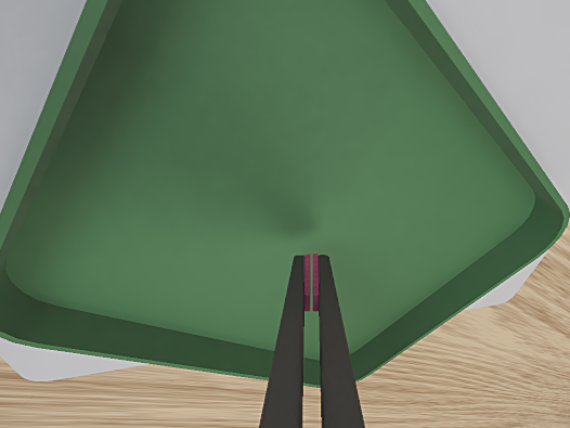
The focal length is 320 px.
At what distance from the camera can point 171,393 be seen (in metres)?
0.220

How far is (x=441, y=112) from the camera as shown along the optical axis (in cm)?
11.7

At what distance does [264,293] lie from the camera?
16.6cm

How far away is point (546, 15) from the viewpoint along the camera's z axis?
0.343 feet

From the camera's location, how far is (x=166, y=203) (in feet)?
0.403

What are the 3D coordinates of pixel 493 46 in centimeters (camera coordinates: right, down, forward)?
(7.4, -6.0, 10.8)

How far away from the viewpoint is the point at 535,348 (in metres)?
0.302

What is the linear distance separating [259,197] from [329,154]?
33 millimetres

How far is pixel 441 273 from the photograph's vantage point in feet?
0.603

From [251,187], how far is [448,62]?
0.078 metres

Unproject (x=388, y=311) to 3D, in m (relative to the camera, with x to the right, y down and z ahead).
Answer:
(0.067, 0.063, 0.199)

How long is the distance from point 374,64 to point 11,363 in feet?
0.717

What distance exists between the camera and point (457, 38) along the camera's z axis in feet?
0.344

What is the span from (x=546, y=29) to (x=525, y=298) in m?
0.203
